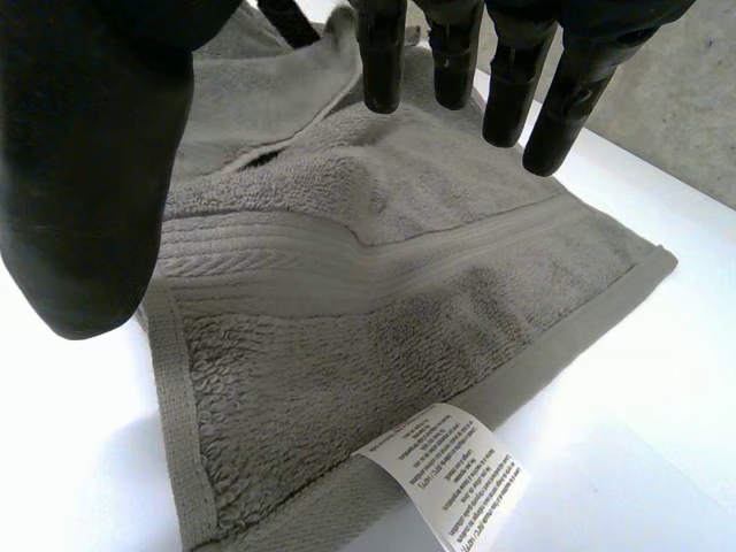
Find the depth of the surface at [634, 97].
0.638 metres
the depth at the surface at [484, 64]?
0.781 metres
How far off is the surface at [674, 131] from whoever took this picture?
0.613 metres
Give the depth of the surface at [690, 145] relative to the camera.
0.605 metres
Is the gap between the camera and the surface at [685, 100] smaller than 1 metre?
Yes
